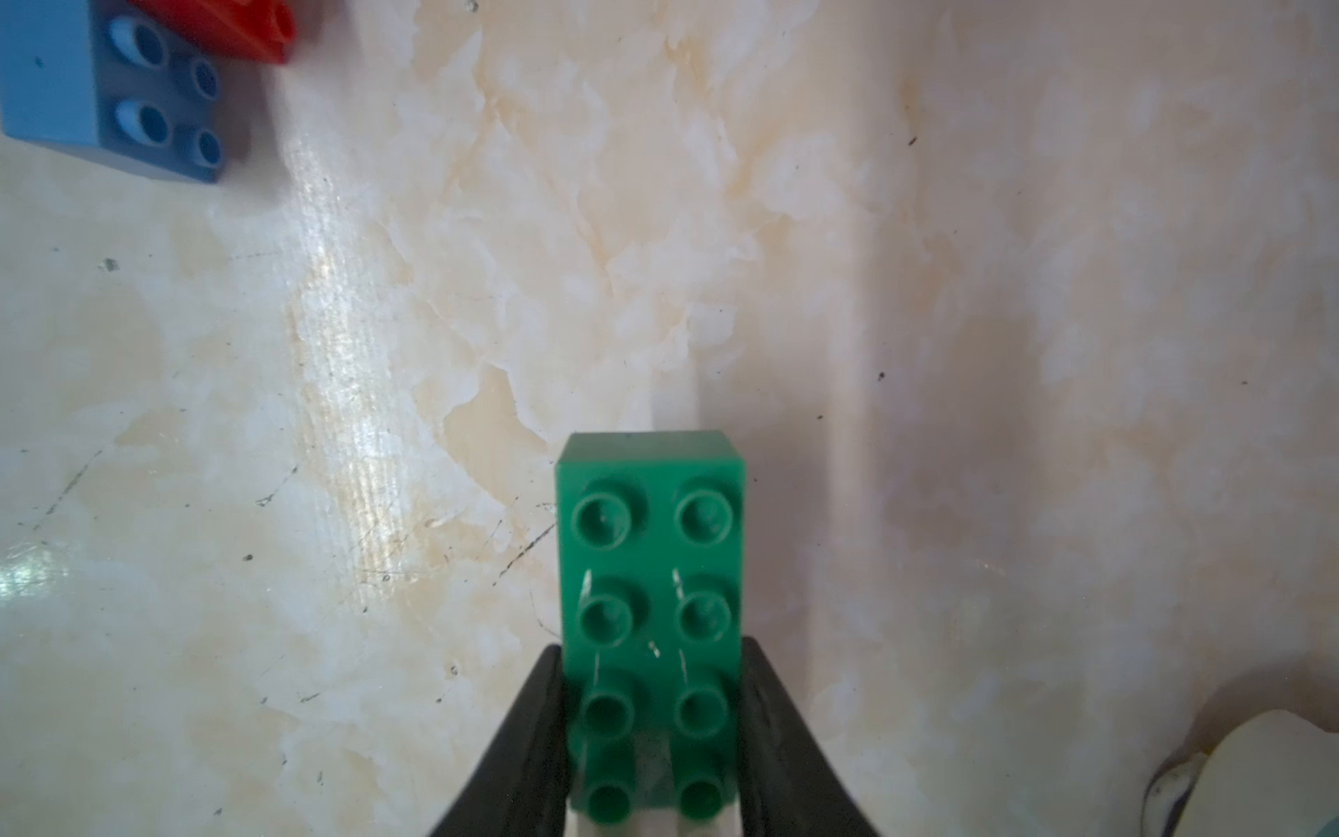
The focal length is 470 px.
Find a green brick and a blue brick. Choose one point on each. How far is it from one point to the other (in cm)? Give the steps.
Green brick: at (648, 489), depth ≈ 8.1 cm
Blue brick: at (109, 91), depth ≈ 10.4 cm
Difference across the image ≈ 14.4 cm
Depth difference = 10.4 - 8.1 = 2.3 cm
Distance = √(difference across the image² + depth difference²) = √(14.4² + 2.3²) = 14.6 cm
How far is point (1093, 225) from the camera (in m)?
0.170
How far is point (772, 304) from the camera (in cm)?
15.9
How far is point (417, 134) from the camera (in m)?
0.138
